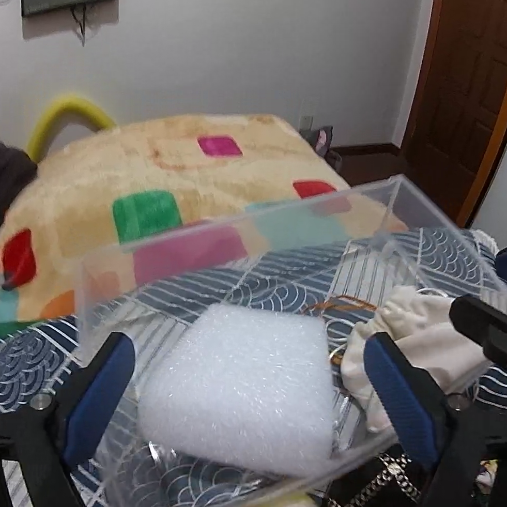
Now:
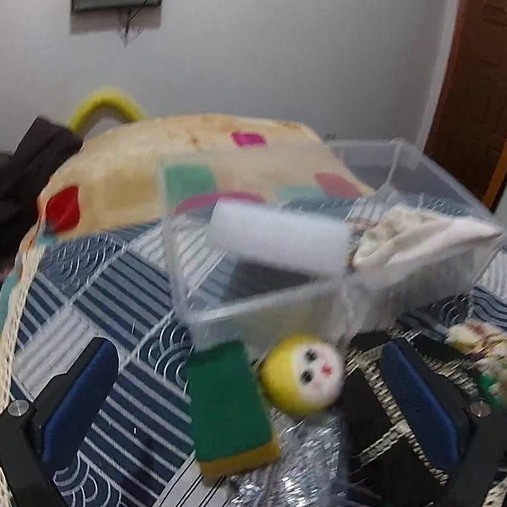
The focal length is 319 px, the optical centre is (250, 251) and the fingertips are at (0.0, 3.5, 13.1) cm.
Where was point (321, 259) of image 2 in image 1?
[295, 464]
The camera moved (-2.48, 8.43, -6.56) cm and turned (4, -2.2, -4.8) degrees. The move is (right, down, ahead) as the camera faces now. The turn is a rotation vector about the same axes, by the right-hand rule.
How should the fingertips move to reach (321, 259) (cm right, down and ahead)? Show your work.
In image 1: (295, 464)
Lens distortion: too large to triangulate
Estimated depth ≈ 16.2 cm
Right of the camera = (x - centre x) * depth / focal length = (321 - 250) * 16.2 / 319 = 3.6 cm
Down from the camera = (y - centre y) * depth / focal length = (259 - 251) * 16.2 / 319 = 0.4 cm
From the fingertips = (right, down, depth) - fingertips = (3.6, 0.4, 16.2) - (0.0, 3.5, 13.1) = (3.6, -3.1, 3.1) cm
Is that point where the fingertips would close? no
